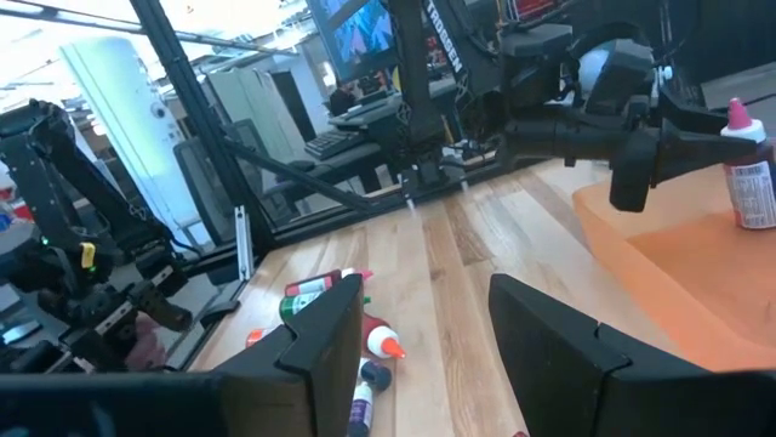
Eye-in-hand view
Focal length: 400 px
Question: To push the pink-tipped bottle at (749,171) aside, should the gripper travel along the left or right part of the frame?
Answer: Right.

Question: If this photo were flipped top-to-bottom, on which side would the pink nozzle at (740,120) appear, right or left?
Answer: Right.

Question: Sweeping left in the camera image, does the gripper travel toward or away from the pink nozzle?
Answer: Away from.

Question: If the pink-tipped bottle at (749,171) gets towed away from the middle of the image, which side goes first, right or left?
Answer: Right.

